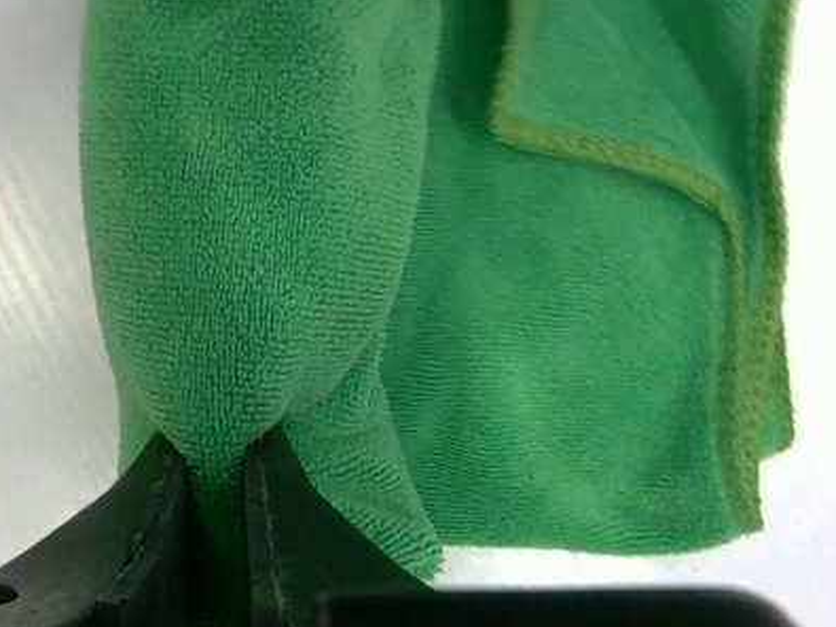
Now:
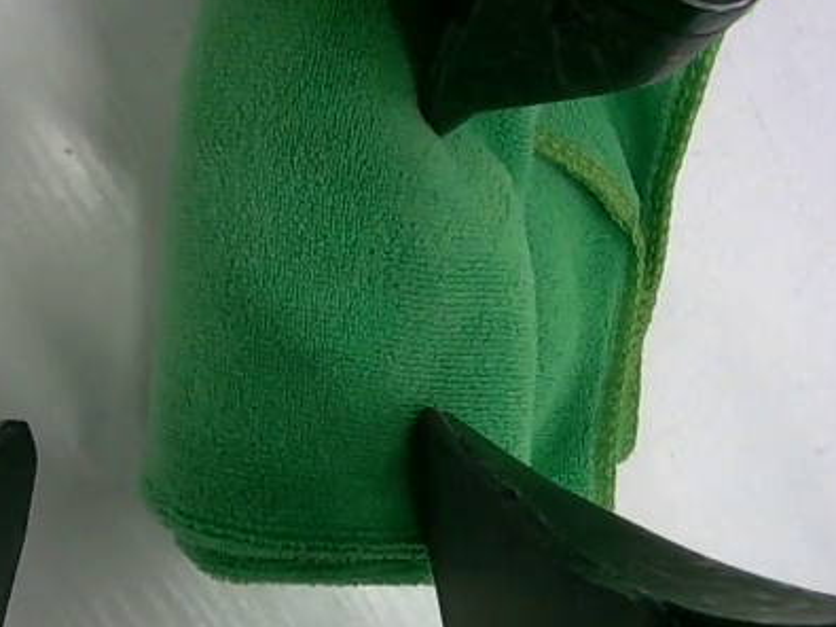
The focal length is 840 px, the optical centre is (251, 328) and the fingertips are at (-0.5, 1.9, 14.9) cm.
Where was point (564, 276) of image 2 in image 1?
[646, 269]
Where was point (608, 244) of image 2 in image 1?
[697, 223]
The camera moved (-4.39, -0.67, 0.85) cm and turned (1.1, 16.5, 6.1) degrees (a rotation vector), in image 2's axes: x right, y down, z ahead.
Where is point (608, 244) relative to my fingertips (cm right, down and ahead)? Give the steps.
Match in image 1: (697, 223)
Lens distortion: small
Corrected for the turn = (697, 223) rotated by (-1.1, -16.5, -6.1) degrees = (410, 219)
Disparity in x = 410 - 608 = -198 px
Pixels from centre = 410 - 251 = 159 px
Depth = (focal length * move right - pixels from centre * move ahead) / disparity = (840 * (-4.39) - 159 * 0.85) / (-198) = (-3687.6 - 135.15) / (-198) = -3822.75 / (-198) = 19.3 cm
Right of the camera = (x - centre x) * depth / focal length = (608 - 251) * 19.3 / 840 = 8.2 cm
Down from the camera = (y - centre y) * depth / focal length = (244 - 328) * 19.3 / 840 = -1.9 cm
Offset = (right, down, depth) - fingertips = (8.2, -1.9, 19.3) - (-0.5, 1.9, 14.9) = (8.7, -3.8, 4.4) cm
Would the fingertips close on that exact spot? no
